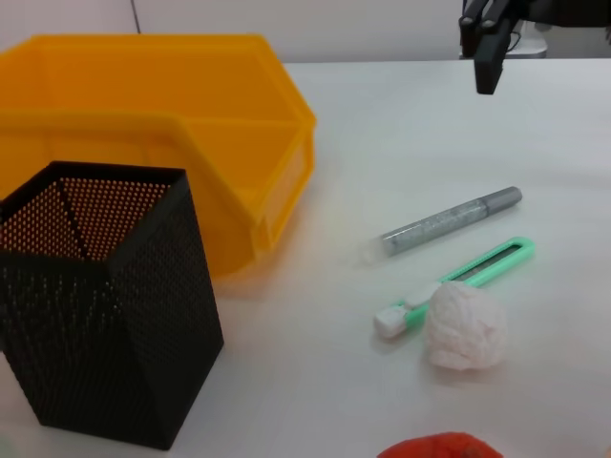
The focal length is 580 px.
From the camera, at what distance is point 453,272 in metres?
0.35

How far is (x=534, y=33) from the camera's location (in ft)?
7.35

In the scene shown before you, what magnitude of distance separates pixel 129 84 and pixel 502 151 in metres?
0.30

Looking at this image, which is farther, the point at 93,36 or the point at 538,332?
the point at 93,36

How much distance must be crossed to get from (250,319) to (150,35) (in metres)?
0.22

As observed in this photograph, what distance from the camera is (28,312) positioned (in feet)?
0.77

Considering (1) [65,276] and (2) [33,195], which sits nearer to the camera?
(1) [65,276]

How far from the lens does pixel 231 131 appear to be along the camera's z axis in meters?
0.43

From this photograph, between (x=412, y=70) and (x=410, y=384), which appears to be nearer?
(x=410, y=384)

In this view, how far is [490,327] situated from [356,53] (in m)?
0.51

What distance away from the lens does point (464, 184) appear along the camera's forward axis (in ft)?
1.48

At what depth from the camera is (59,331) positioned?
238 millimetres

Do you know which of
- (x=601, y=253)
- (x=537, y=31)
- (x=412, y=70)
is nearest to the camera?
(x=601, y=253)

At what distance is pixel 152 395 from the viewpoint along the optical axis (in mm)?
251

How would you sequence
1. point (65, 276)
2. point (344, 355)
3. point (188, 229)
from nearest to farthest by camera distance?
point (65, 276) < point (188, 229) < point (344, 355)

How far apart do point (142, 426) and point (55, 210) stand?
11.1cm

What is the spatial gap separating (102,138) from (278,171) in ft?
0.34

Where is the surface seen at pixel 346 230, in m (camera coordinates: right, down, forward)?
(0.033, -0.001, 0.410)

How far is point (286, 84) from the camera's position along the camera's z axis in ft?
1.35

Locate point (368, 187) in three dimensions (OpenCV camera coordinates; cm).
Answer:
(5.5, -3.5, 45.8)

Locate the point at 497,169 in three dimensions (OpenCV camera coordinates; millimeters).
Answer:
(158, -49, 466)

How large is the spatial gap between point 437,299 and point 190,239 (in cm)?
12.8

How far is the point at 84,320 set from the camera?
0.755 feet
